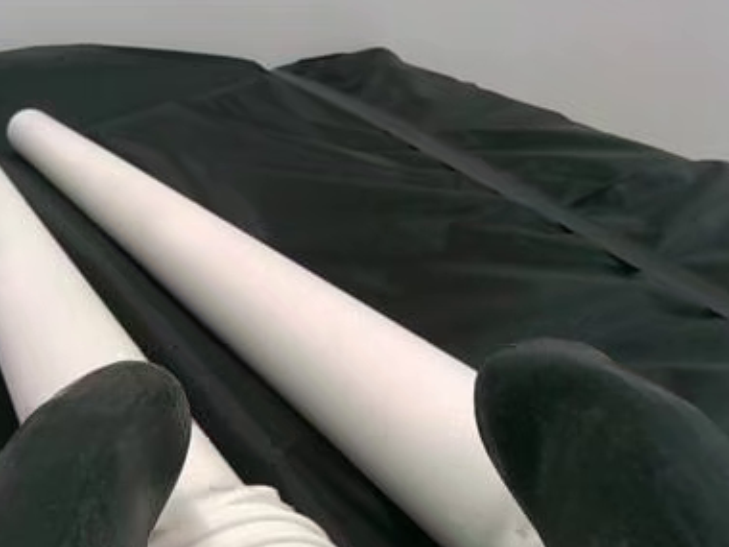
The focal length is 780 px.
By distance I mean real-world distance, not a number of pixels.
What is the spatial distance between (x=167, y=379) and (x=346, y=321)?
9.2cm

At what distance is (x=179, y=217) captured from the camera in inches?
9.69

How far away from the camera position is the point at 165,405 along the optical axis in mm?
89

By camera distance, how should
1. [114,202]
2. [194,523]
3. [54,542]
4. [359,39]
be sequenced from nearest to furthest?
[54,542] → [194,523] → [114,202] → [359,39]

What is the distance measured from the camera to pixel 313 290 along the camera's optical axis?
19.9 cm

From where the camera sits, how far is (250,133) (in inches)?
17.09

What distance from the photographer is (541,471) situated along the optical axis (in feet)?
0.288

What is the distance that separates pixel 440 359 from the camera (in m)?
0.167

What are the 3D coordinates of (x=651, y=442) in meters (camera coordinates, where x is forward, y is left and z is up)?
(0.071, -0.025, -0.015)

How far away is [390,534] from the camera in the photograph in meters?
0.155

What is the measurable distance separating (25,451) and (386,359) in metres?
0.107

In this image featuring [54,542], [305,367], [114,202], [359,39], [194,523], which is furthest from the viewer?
[359,39]

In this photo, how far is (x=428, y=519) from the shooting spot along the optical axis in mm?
141

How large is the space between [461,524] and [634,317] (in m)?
0.131

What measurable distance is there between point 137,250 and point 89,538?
0.205m

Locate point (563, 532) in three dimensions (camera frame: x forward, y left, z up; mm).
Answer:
(83, -21, -27)

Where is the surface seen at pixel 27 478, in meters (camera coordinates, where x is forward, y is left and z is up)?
(0.064, 0.029, -0.018)

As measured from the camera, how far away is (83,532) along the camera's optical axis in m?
0.060

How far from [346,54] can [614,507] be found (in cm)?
57.6

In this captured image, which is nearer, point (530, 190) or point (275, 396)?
point (275, 396)

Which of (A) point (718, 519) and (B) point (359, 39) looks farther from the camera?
(B) point (359, 39)

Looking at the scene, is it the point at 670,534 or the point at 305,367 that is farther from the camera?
the point at 305,367

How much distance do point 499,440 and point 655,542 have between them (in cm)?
3.1
